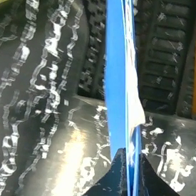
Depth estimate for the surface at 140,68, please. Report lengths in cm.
53.0 cm
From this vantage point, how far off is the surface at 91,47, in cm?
55.1 cm
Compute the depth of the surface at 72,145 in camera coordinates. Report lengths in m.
0.542 m
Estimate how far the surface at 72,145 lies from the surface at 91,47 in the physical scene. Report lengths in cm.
19.1 cm
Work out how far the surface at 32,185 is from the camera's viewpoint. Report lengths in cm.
55.0 cm
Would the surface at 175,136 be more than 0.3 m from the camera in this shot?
yes
